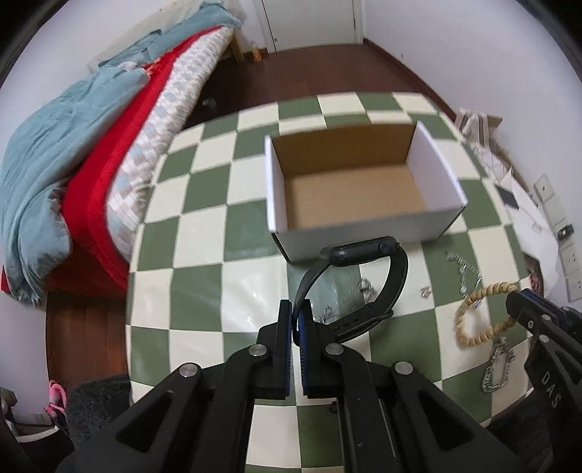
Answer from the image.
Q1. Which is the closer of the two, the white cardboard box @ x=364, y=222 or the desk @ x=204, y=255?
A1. white cardboard box

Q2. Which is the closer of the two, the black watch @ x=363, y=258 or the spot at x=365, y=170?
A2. black watch @ x=363, y=258

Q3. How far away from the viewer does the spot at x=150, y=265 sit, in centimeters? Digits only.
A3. 26.8

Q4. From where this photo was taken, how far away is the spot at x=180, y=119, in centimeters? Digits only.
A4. 48.7

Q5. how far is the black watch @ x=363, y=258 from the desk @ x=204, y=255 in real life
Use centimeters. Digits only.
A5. 20.6

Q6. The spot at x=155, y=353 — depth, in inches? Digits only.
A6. 8.6

